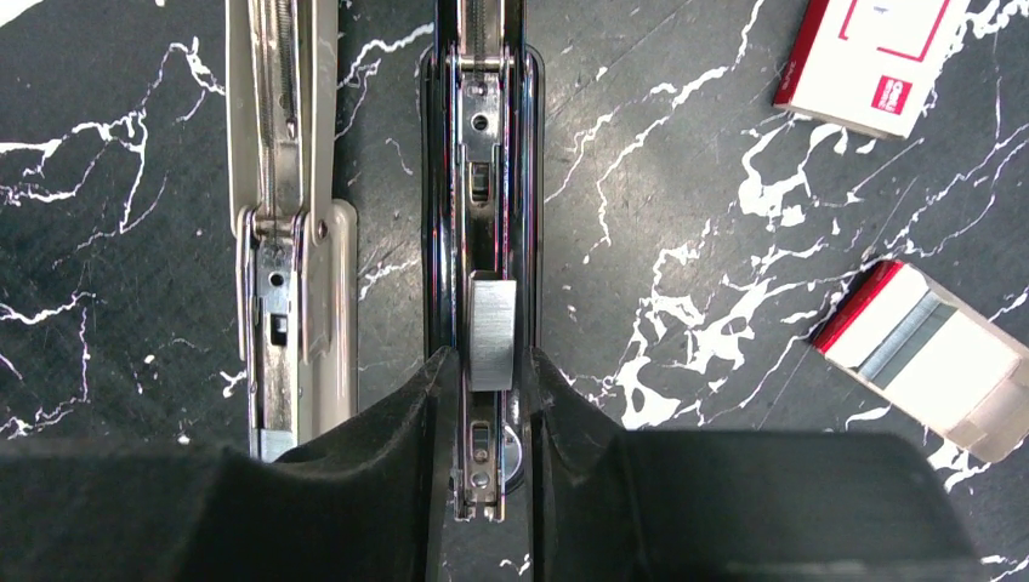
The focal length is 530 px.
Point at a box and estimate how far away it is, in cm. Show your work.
Pixel: (873, 43)
Opposite edges: (800, 31), (938, 73)
Apparent span = √((938 − 800)² + (73 − 31)²) = 144 px
True span ≈ 4.1 cm
Depth = focal length × true span / apparent span = 530 × 4.1 / 144 = 15.1 cm
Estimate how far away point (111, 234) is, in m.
0.18
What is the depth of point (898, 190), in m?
0.17
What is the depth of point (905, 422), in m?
0.20
